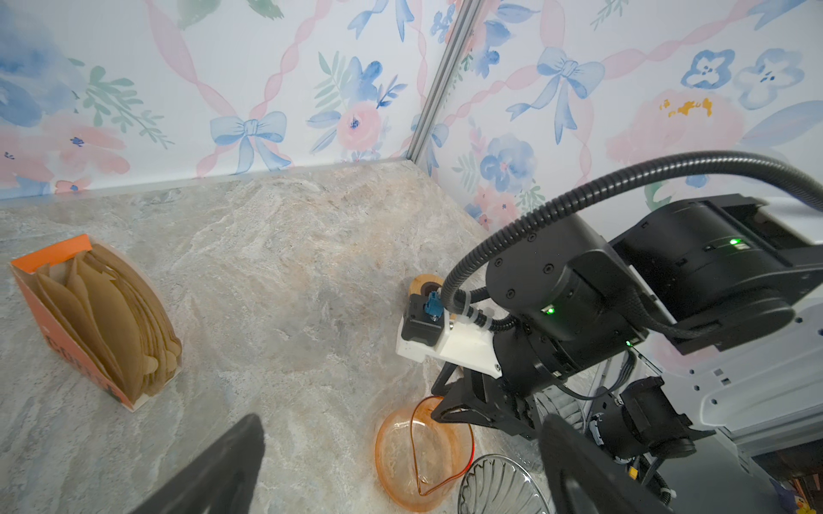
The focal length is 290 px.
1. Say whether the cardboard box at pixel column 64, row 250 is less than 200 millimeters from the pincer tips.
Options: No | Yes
No
